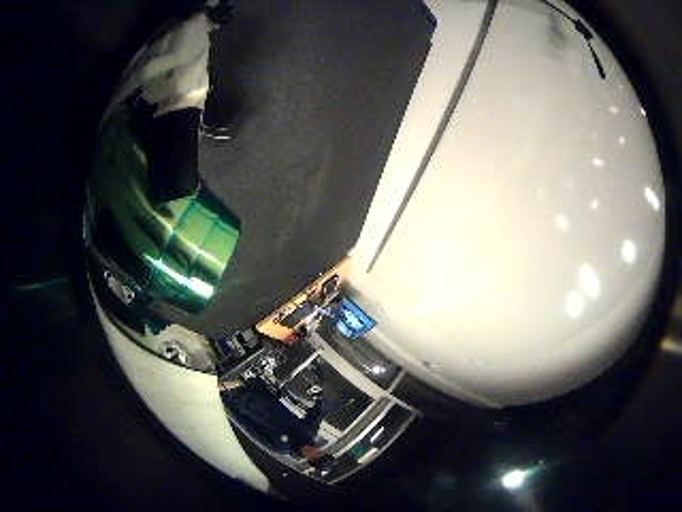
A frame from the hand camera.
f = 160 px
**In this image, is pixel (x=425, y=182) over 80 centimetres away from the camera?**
No

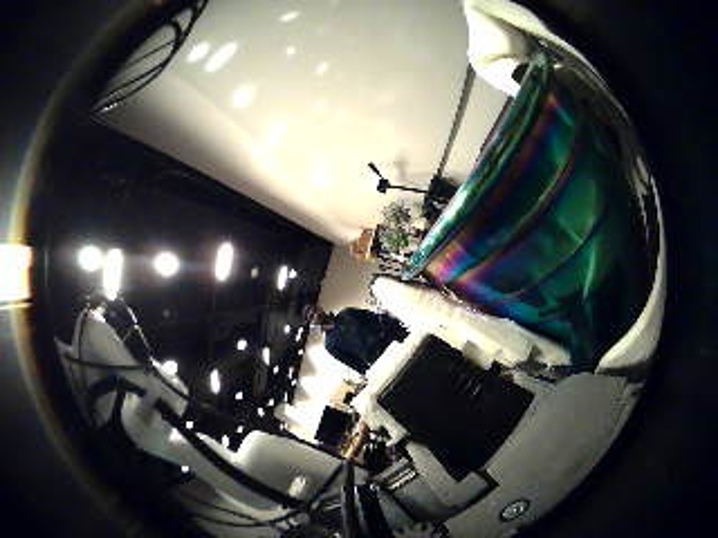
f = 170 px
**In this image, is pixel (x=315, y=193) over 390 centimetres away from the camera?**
No

